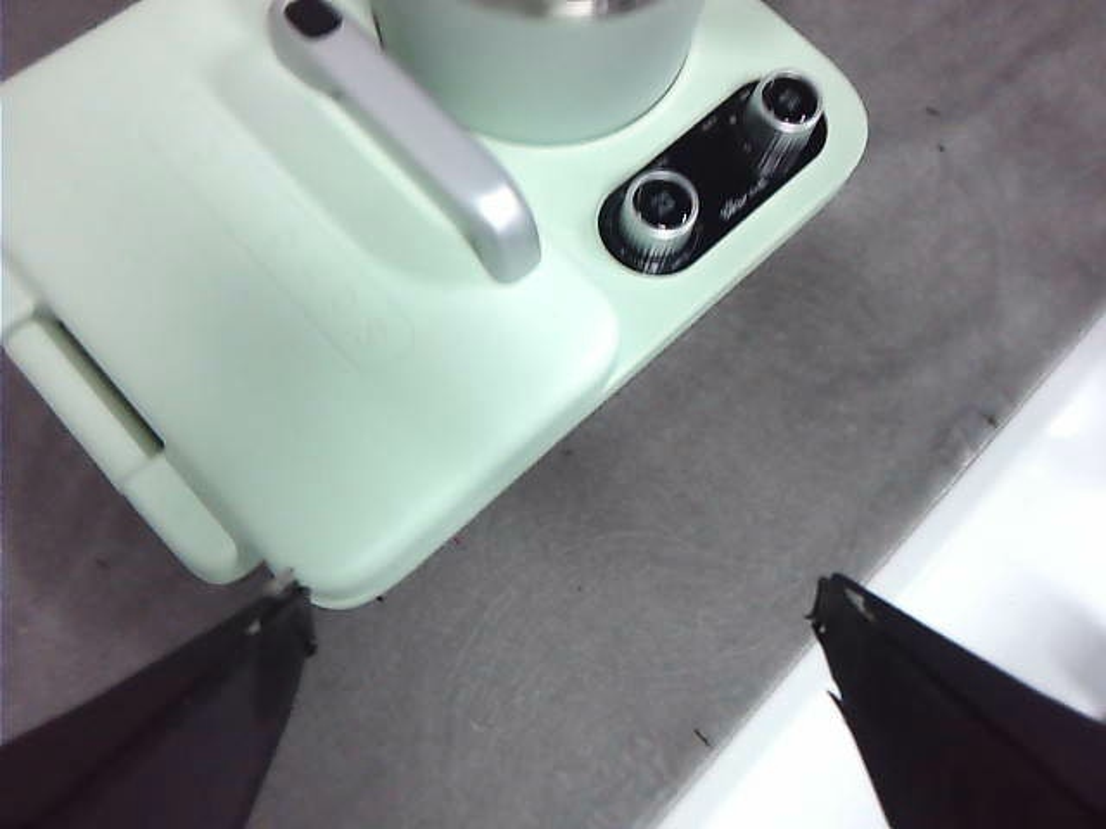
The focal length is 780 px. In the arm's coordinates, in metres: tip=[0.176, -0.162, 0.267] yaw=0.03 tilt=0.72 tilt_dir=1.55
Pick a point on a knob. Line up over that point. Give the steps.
Knob: pixel (781, 116)
Where the gripper would land: (545, 676)
Error right in the image ≈ 0.106 m
Error up in the image ≈ 0.243 m
Image right, in the arm's axes = (cos(yaw), sin(yaw)) = (cos(0.03), sin(0.03)) = (1.000, 0.030)
Image up, in the arm's axes = (-sin(yaw), cos(yaw)) = (-0.030, 1.000)
Move = error right × image right + error up × image up = 0.106 × (1.000, 0.030) + 0.243 × (-0.030, 1.000) = (0.099, 0.246) m
New position = tip + move = (0.176, -0.162) + (0.099, 0.246) = (0.275, 0.084) m
Length of the move = √(0.099² + 0.246²) = 0.265 m
Lined up already (within 0.02 m)? 0.265 ≥ 0.02, so no
